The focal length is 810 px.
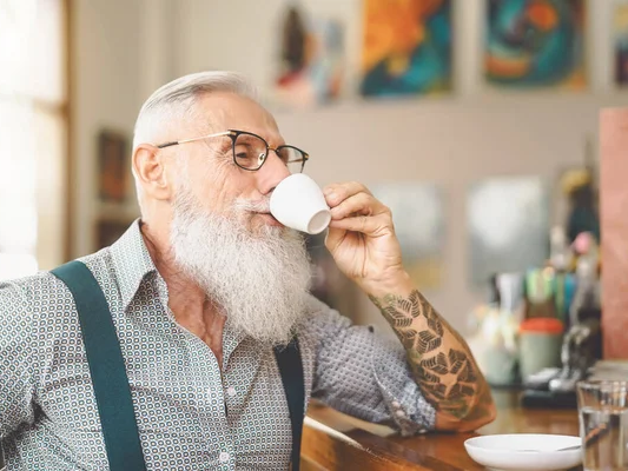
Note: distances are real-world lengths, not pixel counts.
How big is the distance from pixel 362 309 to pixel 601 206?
15.5ft

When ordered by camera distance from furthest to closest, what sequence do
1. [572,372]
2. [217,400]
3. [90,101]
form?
[90,101] → [572,372] → [217,400]

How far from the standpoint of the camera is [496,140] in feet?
22.0

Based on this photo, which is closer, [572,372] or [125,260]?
[125,260]

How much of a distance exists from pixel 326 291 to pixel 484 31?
254 centimetres

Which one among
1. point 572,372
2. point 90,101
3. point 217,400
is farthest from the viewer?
point 90,101

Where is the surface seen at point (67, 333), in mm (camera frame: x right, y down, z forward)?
(-446, 178, 1479)

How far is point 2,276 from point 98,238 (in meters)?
1.14

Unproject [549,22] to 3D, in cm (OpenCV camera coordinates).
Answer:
(192, -174, 660)

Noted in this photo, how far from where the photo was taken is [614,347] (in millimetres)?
2181

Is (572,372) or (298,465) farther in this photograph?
(572,372)

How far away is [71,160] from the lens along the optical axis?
608 centimetres

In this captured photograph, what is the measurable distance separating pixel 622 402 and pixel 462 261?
18.4ft

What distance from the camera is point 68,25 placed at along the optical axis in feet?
20.0

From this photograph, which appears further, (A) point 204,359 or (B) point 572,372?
(B) point 572,372

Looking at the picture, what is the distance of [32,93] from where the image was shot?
5797mm

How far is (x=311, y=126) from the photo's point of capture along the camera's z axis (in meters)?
7.11

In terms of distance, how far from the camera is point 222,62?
7.36 metres

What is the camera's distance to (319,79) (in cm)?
710

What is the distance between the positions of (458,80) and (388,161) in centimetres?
91

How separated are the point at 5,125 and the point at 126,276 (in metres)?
4.34

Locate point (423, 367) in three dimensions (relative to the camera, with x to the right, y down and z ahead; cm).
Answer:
(24, 29, 175)

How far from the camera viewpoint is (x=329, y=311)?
1927mm
